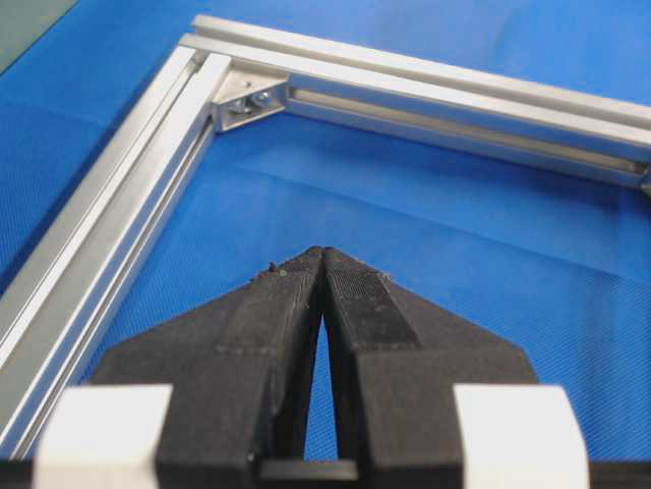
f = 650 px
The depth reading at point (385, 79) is 12 inches.
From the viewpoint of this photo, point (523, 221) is 12 inches away.
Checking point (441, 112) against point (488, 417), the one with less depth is point (488, 417).
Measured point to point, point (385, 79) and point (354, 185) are 2 inches apart.
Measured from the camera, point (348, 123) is 13 inches away.
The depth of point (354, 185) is 12 inches.
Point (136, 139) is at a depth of 11 inches.
